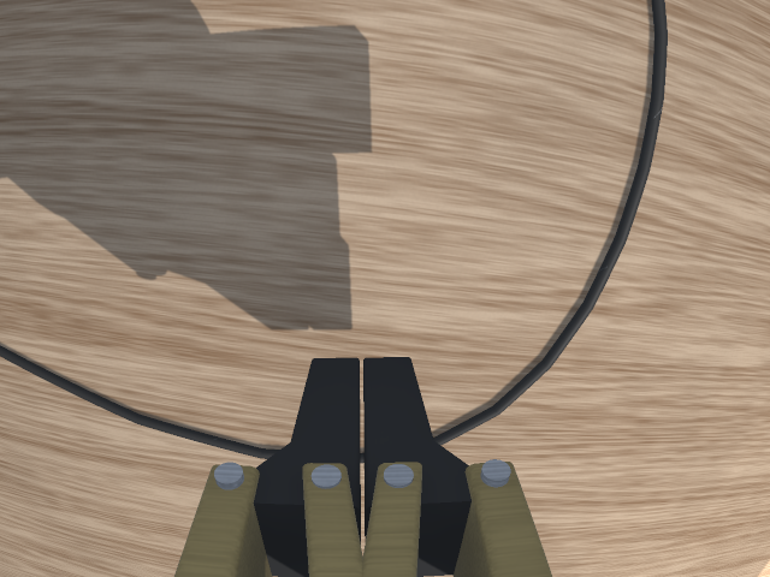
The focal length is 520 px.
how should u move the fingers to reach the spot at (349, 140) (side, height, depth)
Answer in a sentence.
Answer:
Travel 0.3cm left, 5.0cm up and 2.7cm forward.
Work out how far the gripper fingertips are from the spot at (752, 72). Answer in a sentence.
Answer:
I estimate 13.0cm.
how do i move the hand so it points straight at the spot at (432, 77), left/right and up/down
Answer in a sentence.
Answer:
Slide 1.5cm right and 6.5cm up.
